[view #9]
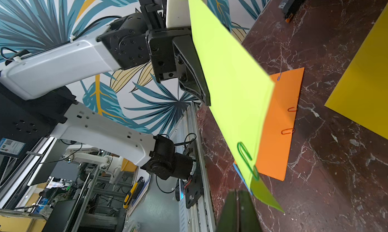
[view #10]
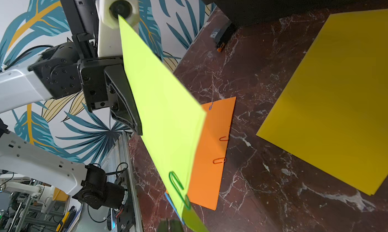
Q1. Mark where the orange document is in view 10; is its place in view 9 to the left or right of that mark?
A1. right

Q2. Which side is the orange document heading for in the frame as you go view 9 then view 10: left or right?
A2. left

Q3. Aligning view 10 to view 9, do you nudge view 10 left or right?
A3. right

